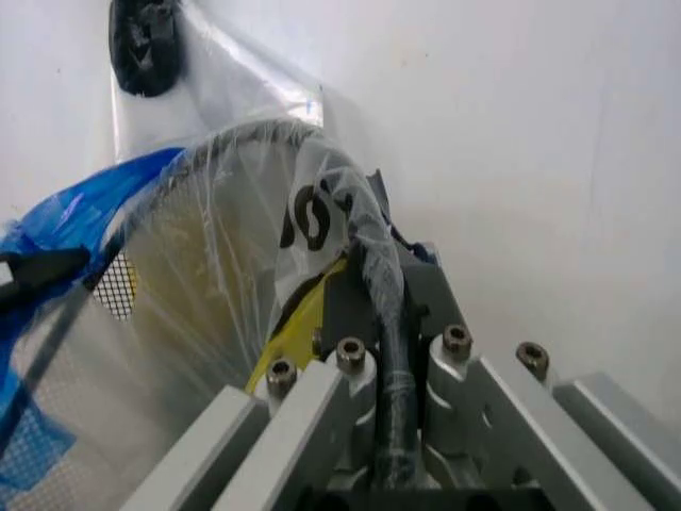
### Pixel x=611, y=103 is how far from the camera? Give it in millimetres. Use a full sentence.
The camera is separated from pixel x=611, y=103 by 296mm.

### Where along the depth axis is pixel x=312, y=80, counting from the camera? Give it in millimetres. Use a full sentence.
The camera is separated from pixel x=312, y=80 by 317mm.

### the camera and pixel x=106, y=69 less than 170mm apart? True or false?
false

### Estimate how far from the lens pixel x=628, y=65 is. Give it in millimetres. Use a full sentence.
The depth of pixel x=628, y=65 is 286mm.

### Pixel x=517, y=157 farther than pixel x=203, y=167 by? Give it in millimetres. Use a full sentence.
The extra depth of pixel x=517, y=157 over pixel x=203, y=167 is 145mm.

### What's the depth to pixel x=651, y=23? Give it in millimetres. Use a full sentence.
The distance from the camera to pixel x=651, y=23 is 276mm.

